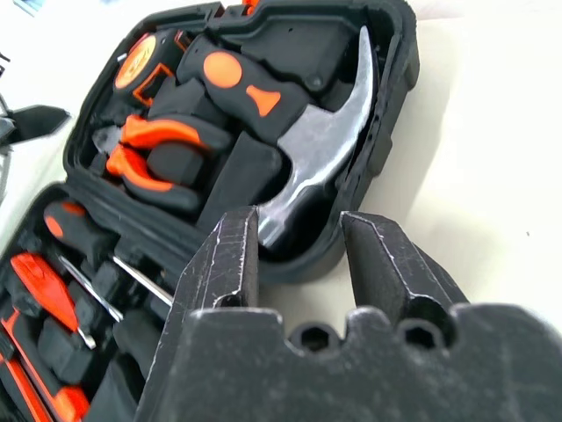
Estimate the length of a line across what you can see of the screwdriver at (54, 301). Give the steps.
Actual size ≈ 1.7 cm
Opposite edges: (45, 309), (67, 291)
Size in the image = √((67 − 45)² + (309 − 291)²) = 28 px
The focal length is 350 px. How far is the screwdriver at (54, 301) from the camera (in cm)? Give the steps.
Depth = focal length × actual size ÷ size in the image = 350 × 1.7 ÷ 28 = 21.2 cm
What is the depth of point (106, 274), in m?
0.192
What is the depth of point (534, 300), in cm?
11.5
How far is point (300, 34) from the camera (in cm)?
17.6
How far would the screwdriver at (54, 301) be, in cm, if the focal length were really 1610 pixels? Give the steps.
Depth = focal length × actual size ÷ size in the image = 1610 × 1.7 ÷ 28 = 97.8 cm
